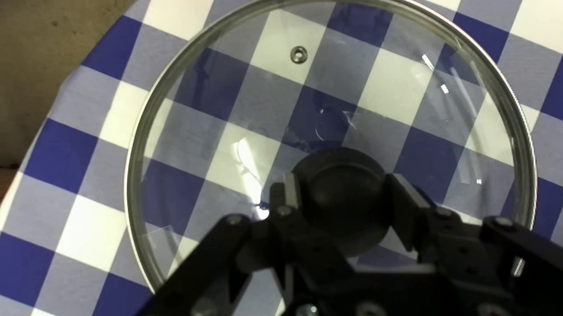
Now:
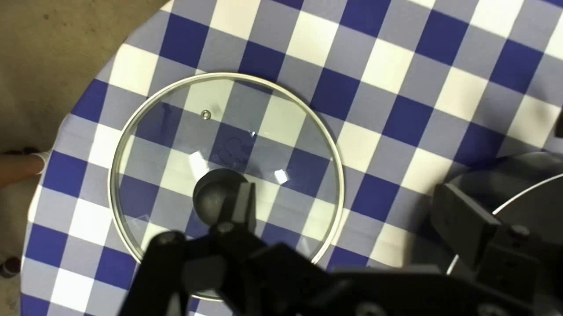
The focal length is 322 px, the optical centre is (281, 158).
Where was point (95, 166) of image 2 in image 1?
[108, 146]
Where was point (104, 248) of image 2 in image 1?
[109, 276]
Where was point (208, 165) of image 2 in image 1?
[280, 149]
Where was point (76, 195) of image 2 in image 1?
[75, 189]
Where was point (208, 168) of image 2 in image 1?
[281, 154]
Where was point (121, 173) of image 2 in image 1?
[147, 156]
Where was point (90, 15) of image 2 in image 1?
[106, 27]
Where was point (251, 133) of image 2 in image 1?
[350, 101]
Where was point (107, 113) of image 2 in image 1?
[135, 66]
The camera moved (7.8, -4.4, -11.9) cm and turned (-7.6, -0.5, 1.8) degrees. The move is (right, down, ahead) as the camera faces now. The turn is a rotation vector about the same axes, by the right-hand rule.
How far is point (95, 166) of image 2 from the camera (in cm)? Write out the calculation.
Same point in image 1: (108, 146)
Lens distortion: small
Corrected for the turn = (108, 146) rotated by (7.6, 0.5, -1.8) degrees = (108, 108)
Parallax in y = 108 − 166 = -58 px
Pixels from centre = 108 − 158 = -50 px
Depth = (focal length × move down − pixels from centre × move ahead) ÷ parallax = (322 × (-4.4) − (-50) × (-11.9)) ÷ (-58) = (-1416.8 − 595) ÷ (-58) = -2011.8 ÷ (-58) = 34.7 cm
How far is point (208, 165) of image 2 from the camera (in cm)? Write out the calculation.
Same point in image 1: (280, 149)
Lens distortion: small
Corrected for the turn = (280, 149) rotated by (7.6, 0.5, -1.8) degrees = (282, 106)
Parallax in x = 282 − 208 = 74 px
Pixels from centre = 282 − 281 = 1 px
Depth = (focal length × move right − pixels from centre × move ahead) ÷ parallax = (322 × 7.8 − 1 × (-11.9)) ÷ 74 = (2511.6 − (-11.9)) ÷ 74 = 2523.5 ÷ 74 = 34.1 cm
